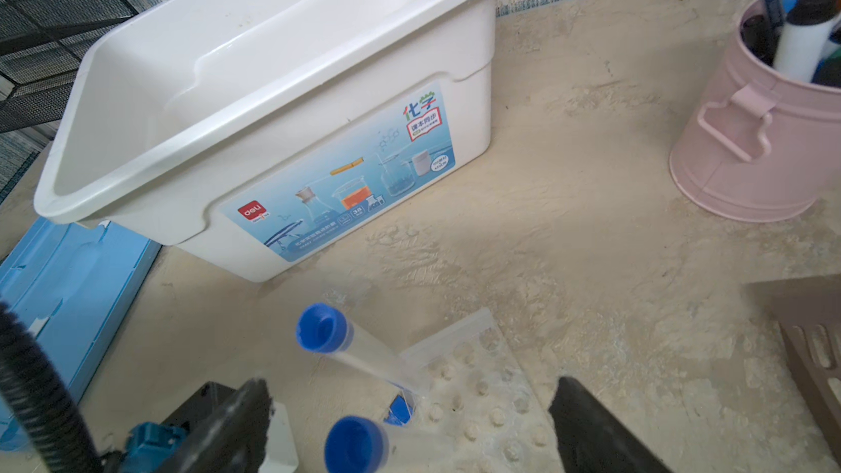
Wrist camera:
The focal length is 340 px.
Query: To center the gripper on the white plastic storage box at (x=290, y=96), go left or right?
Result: Left, no doubt.
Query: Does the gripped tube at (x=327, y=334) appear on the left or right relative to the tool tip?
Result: The gripped tube at (x=327, y=334)? left.
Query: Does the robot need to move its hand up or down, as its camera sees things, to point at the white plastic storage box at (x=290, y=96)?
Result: The gripper should go up.
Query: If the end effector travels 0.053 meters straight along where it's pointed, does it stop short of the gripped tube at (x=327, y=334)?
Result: No.
